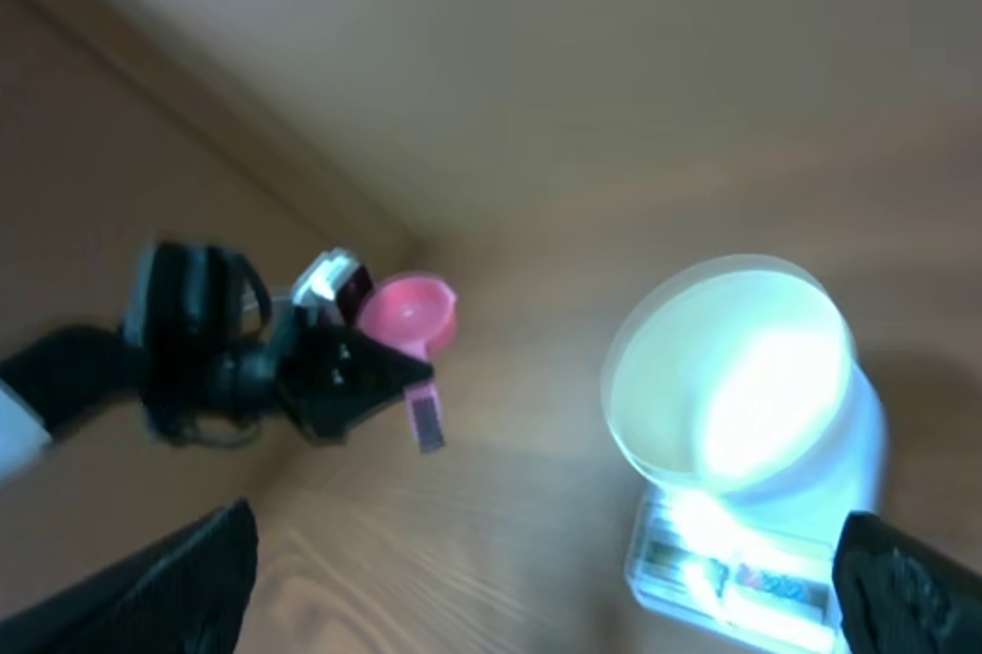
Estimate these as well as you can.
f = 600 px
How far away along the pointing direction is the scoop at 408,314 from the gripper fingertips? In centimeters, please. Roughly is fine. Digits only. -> 36
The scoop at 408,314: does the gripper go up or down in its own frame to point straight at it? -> down
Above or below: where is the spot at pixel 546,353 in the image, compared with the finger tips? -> above
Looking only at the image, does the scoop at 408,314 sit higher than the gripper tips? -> yes
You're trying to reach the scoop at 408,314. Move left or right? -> left
